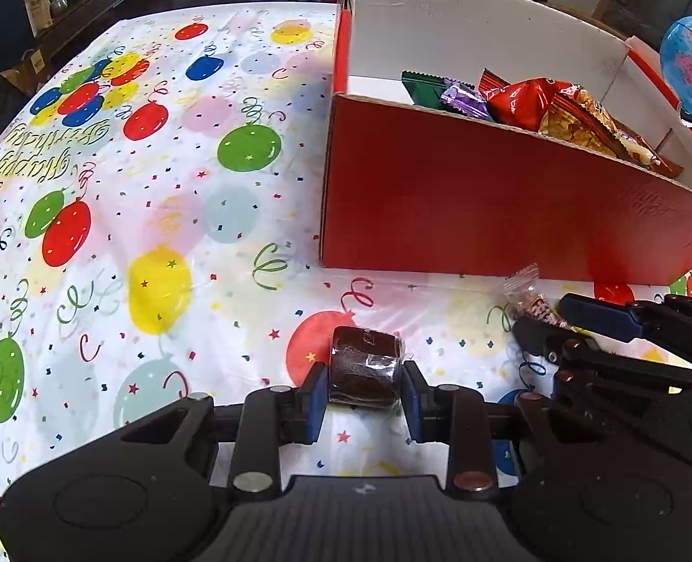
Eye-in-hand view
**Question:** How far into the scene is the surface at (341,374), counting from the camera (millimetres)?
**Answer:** 149 millimetres

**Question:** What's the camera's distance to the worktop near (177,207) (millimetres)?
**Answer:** 216 millimetres

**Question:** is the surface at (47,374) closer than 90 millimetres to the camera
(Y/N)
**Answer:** N

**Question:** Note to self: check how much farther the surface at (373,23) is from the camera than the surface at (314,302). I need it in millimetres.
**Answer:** 65 millimetres

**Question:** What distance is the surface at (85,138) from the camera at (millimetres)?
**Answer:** 245 millimetres

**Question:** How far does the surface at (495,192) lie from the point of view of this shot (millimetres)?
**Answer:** 141 millimetres

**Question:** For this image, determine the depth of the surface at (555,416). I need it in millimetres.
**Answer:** 82 millimetres

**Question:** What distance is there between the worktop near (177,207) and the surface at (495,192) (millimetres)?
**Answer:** 182 millimetres

